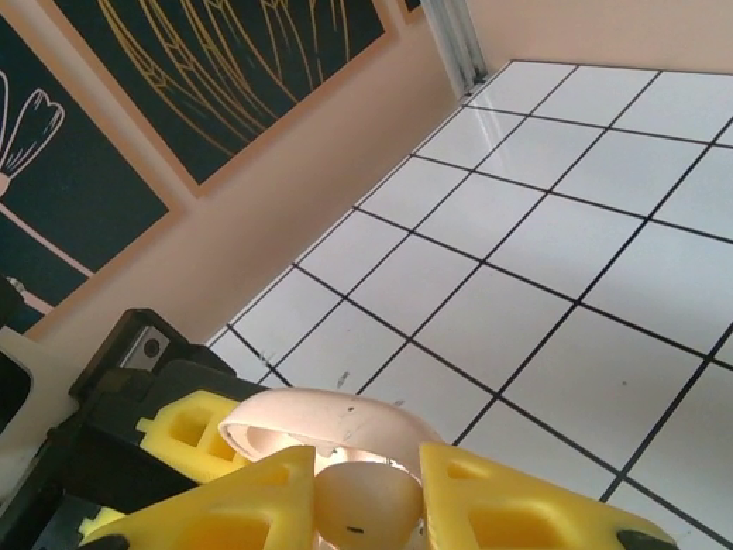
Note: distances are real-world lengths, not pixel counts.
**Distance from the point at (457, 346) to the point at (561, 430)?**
11.2 cm

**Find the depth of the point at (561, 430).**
37.9 cm

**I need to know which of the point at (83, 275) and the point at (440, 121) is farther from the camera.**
the point at (440, 121)

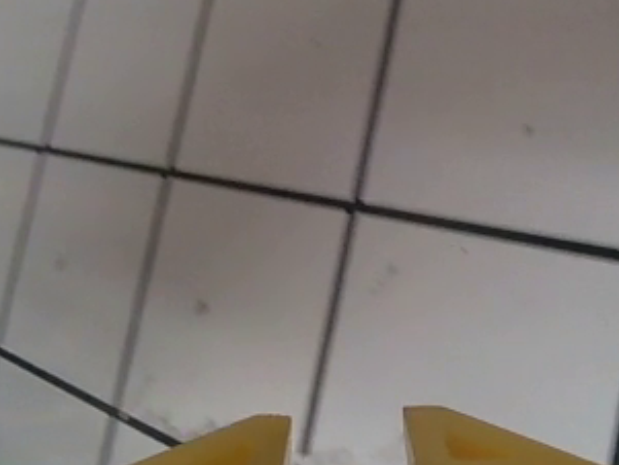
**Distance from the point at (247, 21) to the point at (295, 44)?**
3.0 cm

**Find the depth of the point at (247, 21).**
32.1 cm

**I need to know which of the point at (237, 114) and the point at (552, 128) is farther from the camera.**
the point at (237, 114)

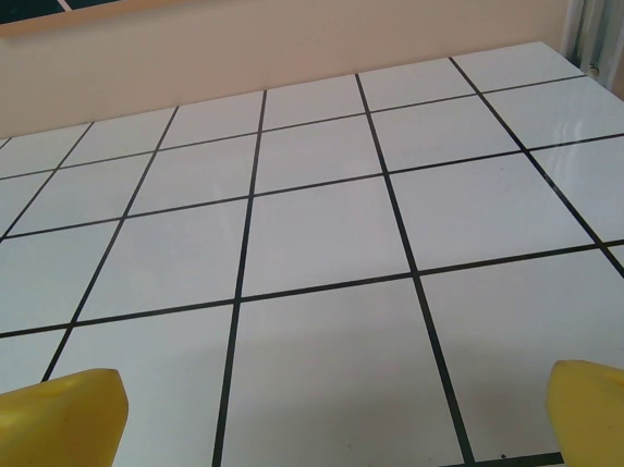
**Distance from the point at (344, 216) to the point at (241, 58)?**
25.7 cm

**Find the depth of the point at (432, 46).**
44.4 cm

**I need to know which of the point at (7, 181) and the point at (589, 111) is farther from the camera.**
the point at (7, 181)

